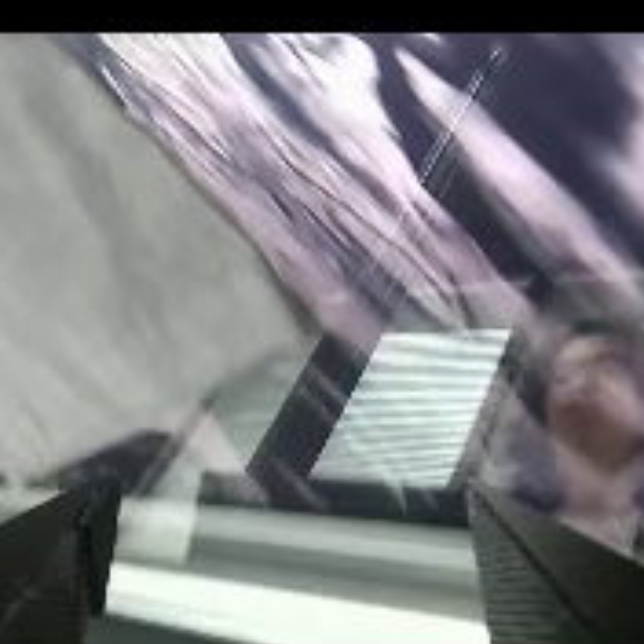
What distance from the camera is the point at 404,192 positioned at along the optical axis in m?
0.196

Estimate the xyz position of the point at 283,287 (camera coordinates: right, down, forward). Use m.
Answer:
(-0.011, -0.009, 0.231)

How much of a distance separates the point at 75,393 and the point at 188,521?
72 mm

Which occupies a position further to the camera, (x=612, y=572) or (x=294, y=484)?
(x=294, y=484)

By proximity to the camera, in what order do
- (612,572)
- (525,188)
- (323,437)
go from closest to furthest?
(612,572) < (525,188) < (323,437)

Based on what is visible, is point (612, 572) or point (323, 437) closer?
point (612, 572)

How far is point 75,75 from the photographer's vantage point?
21.2cm

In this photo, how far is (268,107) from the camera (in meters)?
0.196

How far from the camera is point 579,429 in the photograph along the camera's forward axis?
0.221m

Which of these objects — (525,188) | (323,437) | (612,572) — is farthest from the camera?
(323,437)

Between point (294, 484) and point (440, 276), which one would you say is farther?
point (294, 484)

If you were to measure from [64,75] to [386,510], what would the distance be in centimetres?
16.5

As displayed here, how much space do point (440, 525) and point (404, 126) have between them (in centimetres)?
13.9

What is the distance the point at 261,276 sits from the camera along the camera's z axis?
231 mm

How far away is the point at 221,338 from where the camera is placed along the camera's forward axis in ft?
0.834

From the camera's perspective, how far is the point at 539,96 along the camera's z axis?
0.554ft

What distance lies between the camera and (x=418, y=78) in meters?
0.177

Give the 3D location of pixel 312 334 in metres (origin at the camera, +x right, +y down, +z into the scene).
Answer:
(-0.003, 0.004, 0.238)

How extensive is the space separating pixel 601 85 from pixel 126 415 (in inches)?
8.01

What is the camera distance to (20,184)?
0.246 metres

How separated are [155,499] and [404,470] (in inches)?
4.88

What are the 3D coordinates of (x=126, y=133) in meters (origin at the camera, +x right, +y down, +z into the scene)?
(-0.050, -0.048, 0.217)

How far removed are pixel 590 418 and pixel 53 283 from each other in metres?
0.169
